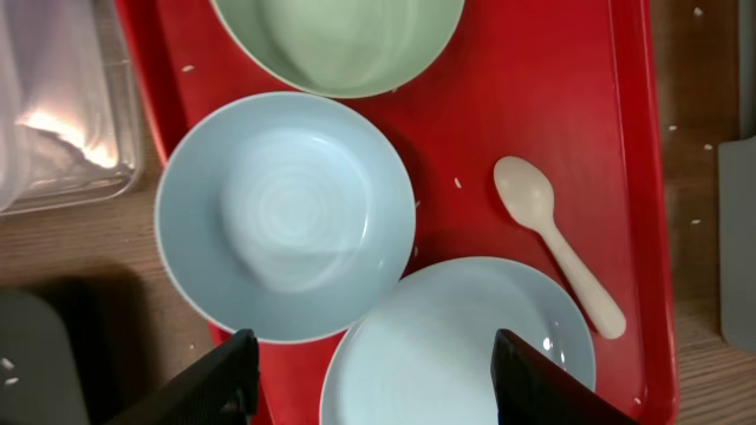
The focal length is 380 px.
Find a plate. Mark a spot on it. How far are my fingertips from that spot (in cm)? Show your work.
Where the fingertips would meet: pixel (374, 349), depth ≈ 9.5 cm
Plate: pixel (408, 377), depth ≈ 25.2 cm
Forward = object depth - fingertip depth = 25.2 - 9.5 = 15.7 cm
Right of the fingertips ≈ 2.0 cm
Down from the fingertips ≈ 7.4 cm
Total distance = sqrt(forward^2 + right^2 + down^2) = sqrt(15.7^2 + 2.0^2 + 7.4^2) = 17.5 cm
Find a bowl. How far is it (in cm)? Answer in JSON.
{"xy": [285, 206], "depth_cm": 22.2}
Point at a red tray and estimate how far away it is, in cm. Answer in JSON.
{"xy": [534, 92], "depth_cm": 24.5}
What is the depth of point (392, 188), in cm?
19.9
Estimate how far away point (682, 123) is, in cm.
27.3
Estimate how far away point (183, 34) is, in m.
0.202
